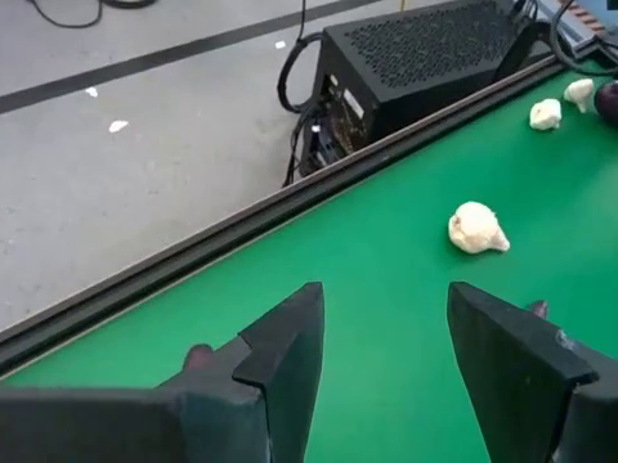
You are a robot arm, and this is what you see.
Between the point at column 286, row 154 and the point at column 125, row 234, the lens is nearest to the point at column 125, row 234.
The range from the camera to the table at column 383, row 320 is 0.34 metres.
distance from the table at column 383, row 320 to the point at column 559, row 171 is roughly 0.28 metres
Looking through the camera, the point at column 0, row 30 is about 1.58 metres away.
